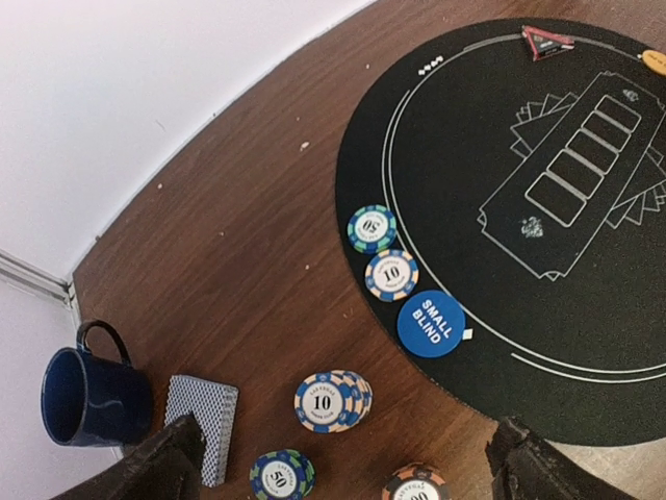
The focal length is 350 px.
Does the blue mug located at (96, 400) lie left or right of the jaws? left
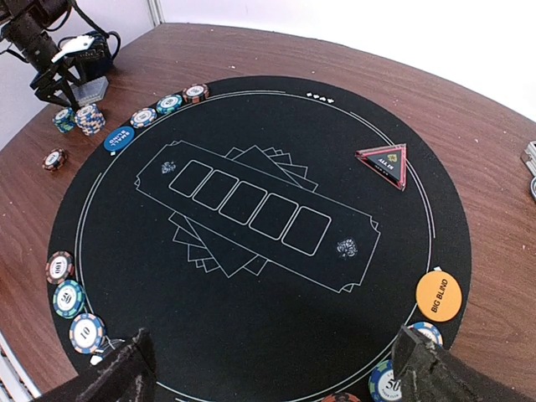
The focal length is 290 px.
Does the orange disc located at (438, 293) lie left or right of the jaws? right
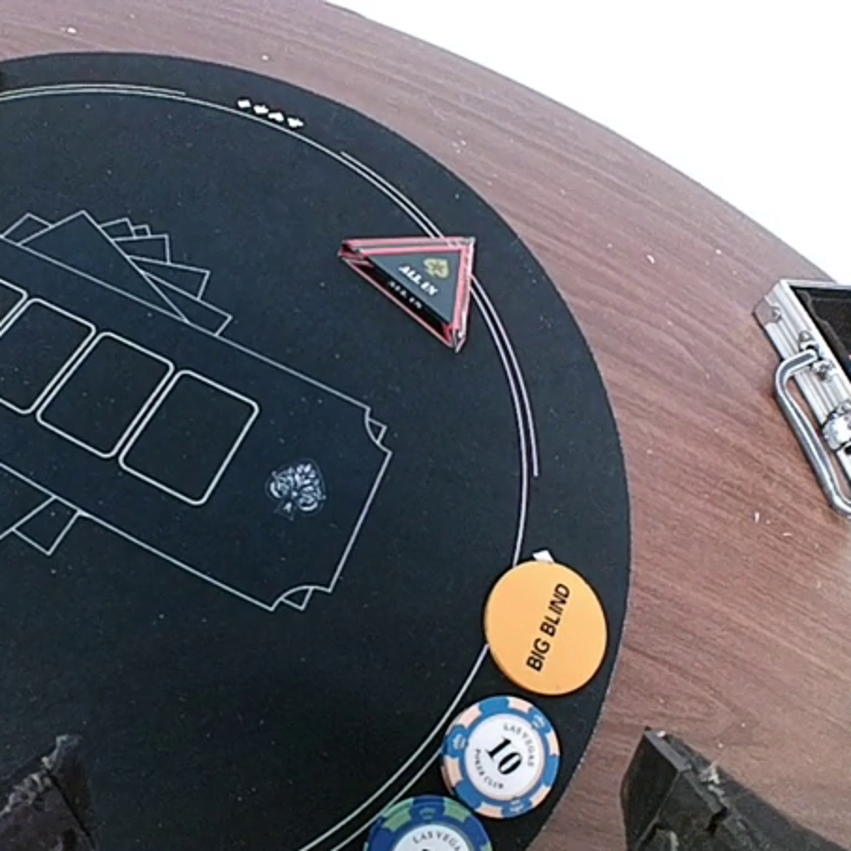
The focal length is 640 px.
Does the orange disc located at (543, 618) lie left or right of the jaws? right
